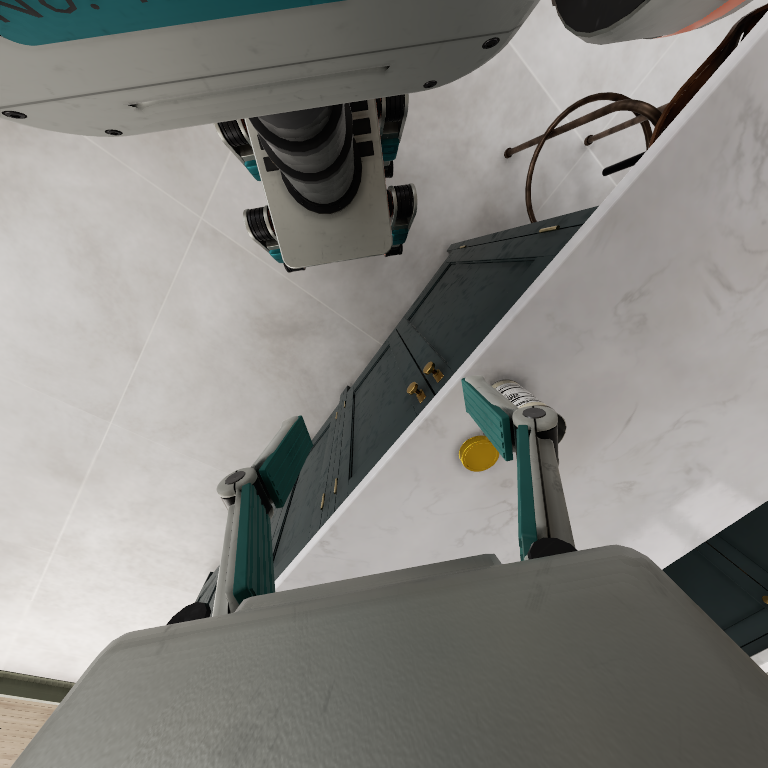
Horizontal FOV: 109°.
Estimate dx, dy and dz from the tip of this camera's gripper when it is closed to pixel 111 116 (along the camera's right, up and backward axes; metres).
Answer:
(-0.215, 0.234, -0.042)

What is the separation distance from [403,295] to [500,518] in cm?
102.8

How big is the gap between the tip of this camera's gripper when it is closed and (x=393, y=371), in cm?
80.7

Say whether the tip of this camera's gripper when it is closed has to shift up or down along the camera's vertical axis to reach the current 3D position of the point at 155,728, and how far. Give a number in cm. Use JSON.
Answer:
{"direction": "down", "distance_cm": 2.3}

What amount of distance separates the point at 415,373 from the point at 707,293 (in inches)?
22.77

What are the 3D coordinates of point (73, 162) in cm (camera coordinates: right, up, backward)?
(-118.8, 84.8, -103.4)

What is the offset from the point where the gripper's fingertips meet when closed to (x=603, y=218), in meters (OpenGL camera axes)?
(0.340, 0.280, -0.248)

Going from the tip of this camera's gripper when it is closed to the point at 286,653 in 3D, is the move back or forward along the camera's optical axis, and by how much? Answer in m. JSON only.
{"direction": "back", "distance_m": 0.131}

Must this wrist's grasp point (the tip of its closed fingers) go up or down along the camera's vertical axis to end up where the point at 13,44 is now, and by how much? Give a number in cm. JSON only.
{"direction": "up", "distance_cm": 20.1}

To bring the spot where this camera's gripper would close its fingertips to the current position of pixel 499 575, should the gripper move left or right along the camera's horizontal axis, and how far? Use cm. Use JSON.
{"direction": "right", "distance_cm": 1.8}

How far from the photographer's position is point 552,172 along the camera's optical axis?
117.4 centimetres

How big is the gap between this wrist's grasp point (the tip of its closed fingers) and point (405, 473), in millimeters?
452

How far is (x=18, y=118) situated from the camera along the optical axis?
0.197m

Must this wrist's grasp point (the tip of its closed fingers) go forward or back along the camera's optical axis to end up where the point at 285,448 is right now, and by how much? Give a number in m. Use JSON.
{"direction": "back", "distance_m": 0.022}

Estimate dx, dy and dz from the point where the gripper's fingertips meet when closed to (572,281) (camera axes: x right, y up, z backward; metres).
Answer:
(0.316, 0.195, -0.283)

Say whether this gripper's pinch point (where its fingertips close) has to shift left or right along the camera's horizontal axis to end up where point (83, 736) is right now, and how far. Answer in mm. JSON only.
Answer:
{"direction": "left", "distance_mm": 41}

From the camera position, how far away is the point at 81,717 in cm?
3.9

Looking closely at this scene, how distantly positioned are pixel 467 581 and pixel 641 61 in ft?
6.277

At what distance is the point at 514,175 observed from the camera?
1.167 metres

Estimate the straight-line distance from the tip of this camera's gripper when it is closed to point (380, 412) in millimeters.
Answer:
691
